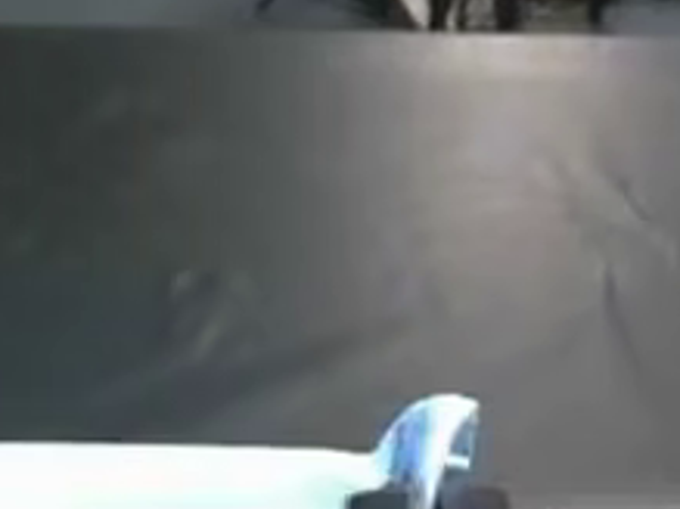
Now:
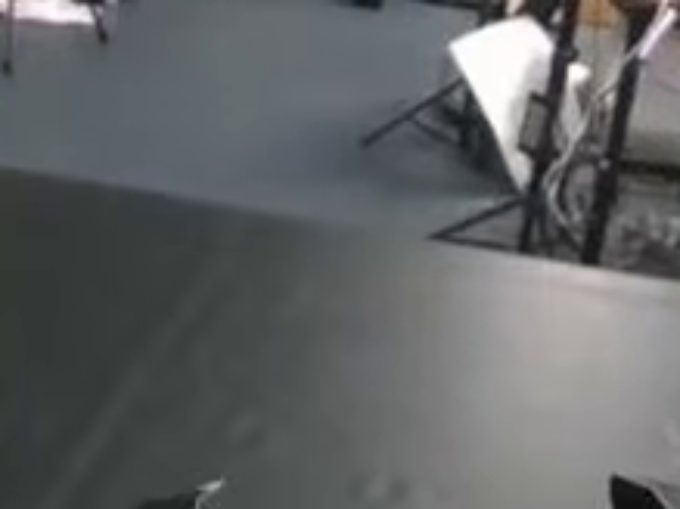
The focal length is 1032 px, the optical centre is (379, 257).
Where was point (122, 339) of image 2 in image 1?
out of view
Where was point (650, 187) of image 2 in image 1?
[556, 11]
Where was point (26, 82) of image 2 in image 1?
out of view
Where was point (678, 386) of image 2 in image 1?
[551, 133]
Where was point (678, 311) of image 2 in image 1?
[551, 62]
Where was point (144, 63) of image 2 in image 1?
out of view
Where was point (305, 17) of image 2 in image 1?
out of view
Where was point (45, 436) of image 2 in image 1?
out of view
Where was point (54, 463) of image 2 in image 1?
out of view
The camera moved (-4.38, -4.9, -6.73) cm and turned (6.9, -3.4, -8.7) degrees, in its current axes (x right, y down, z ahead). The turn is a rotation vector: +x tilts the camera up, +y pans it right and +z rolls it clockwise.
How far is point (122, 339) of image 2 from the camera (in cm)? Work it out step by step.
Same point in image 1: out of view, so can't triangulate
Depth by eye ≈ 47.3 cm
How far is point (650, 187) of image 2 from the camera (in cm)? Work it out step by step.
Same point in image 1: (556, 11)
Lens distortion: small
Corrected for the turn = (556, 11) rotated by (-6.9, 3.4, 8.7) degrees = (641, 170)
Disparity in y = 170 - 187 = -17 px
Pixels from centre = 170 - 257 = -87 px
Depth = (focal length * move down - pixels from centre * move ahead) / disparity = (1032 * (-4.9) - (-87) * (-6.73)) / (-17) = (-5056.8 - 585.51) / (-17) = -5642.31 / (-17) = 331.9 cm
